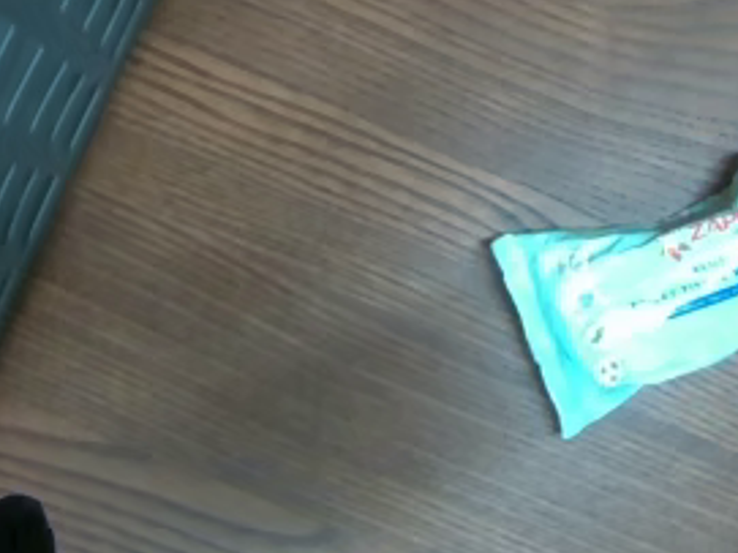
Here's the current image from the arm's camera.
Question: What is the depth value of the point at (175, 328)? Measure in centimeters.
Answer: 38 centimeters

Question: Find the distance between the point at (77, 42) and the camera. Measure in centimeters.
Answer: 31 centimeters

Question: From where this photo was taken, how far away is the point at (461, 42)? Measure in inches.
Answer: 15 inches

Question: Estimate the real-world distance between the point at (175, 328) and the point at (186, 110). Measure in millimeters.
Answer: 90 millimeters

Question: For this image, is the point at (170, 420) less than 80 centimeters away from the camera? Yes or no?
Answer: yes

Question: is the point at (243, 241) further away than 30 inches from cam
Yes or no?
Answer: no

